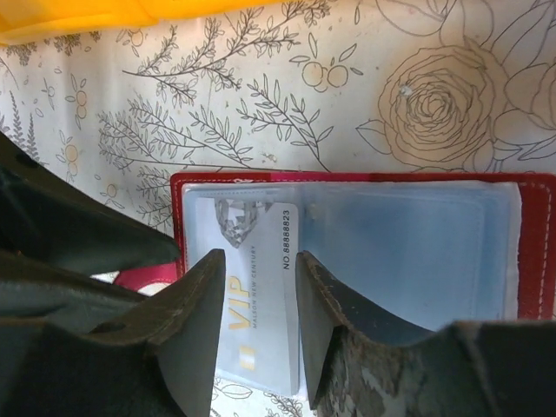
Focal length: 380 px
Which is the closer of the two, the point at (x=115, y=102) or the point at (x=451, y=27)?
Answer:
the point at (x=451, y=27)
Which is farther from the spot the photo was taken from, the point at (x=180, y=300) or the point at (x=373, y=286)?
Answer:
the point at (x=373, y=286)
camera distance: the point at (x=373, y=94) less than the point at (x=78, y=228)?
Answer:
yep
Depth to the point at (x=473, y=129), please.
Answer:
127 mm
